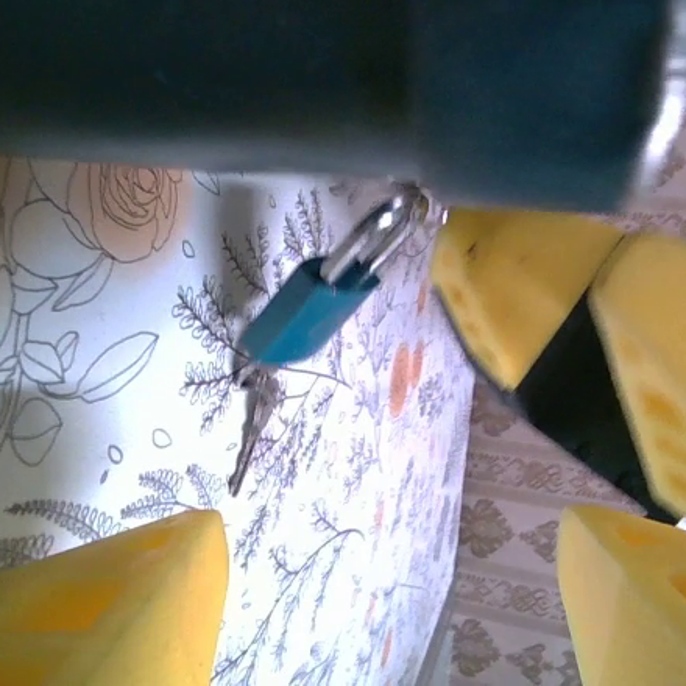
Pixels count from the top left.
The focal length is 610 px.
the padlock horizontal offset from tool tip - Left 1.8 cm.
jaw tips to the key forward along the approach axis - 5.5 cm.
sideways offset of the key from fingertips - Left 3.6 cm.
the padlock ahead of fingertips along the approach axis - 4.2 cm.
